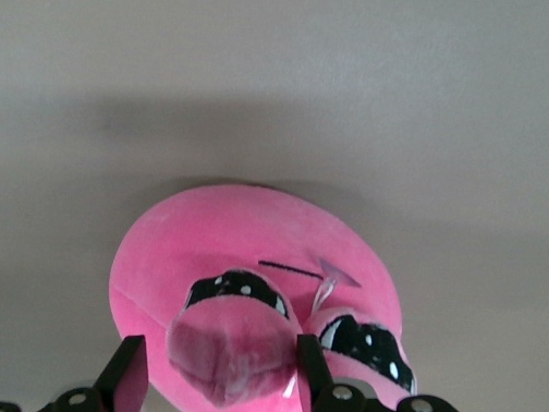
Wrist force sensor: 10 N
Work out how far the point at pixel <230, 346> is from the camera's viewpoint. Answer: 6.3 in.
What's the distance from my viewpoint to pixel <458, 270>? Answer: 13.0 in.
Say how far pixel <327, 182> is from the point at pixel <230, 346>. Answer: 7.0 in.
If I'm looking through this camera, how far away is pixel <515, 250>? Answer: 12.8 in.
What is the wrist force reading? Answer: 10 N
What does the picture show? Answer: A pink plush toy with black and white patches sits by the dark jaws of a gripper, against a plain grey surface.
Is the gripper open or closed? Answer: The gripper is open.
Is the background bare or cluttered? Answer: Bare
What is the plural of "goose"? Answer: Geese
